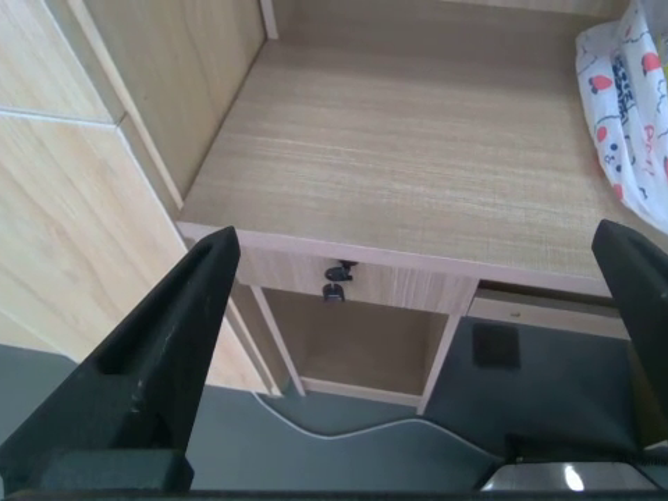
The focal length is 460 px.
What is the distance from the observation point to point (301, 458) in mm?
981

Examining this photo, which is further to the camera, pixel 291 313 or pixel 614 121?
pixel 291 313

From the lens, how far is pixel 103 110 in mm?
366

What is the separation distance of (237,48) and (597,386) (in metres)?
1.037

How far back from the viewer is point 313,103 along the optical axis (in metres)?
0.553

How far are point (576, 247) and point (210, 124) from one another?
1.343 feet

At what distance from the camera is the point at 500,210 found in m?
0.458

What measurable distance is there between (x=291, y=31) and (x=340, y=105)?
0.171 metres

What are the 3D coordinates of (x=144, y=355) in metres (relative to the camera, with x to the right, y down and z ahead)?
(-0.036, 0.020, 0.089)

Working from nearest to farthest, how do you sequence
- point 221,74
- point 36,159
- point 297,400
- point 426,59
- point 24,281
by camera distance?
point 36,159
point 221,74
point 426,59
point 24,281
point 297,400

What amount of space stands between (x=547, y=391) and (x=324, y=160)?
84.2cm

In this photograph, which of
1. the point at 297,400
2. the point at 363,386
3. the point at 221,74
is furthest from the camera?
the point at 297,400

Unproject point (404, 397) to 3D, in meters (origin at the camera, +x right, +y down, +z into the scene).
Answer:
(0.150, 0.313, 0.950)

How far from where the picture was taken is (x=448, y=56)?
23.77 inches

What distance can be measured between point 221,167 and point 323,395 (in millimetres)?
710

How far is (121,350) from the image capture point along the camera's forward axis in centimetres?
8.9

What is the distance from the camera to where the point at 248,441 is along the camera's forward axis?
1012mm

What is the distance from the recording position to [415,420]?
3.287 feet

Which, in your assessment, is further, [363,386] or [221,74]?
[363,386]

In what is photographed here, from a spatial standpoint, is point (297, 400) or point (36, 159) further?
point (297, 400)

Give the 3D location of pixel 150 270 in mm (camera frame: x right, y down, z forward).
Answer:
(-227, 26, 581)

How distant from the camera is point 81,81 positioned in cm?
34.4
